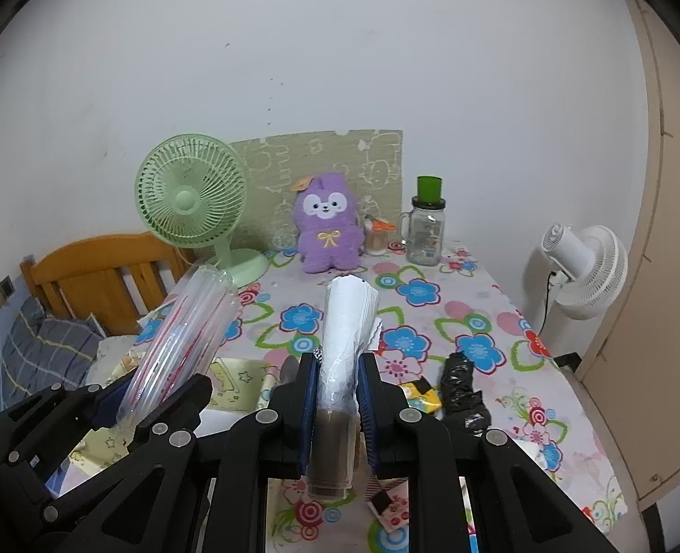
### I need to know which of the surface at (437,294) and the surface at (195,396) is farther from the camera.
The surface at (437,294)

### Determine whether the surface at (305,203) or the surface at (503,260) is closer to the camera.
The surface at (305,203)

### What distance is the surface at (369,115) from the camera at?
Around 55.9 centimetres

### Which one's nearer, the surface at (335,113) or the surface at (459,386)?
The surface at (459,386)

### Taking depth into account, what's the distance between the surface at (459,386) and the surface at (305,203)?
Around 45.7 centimetres

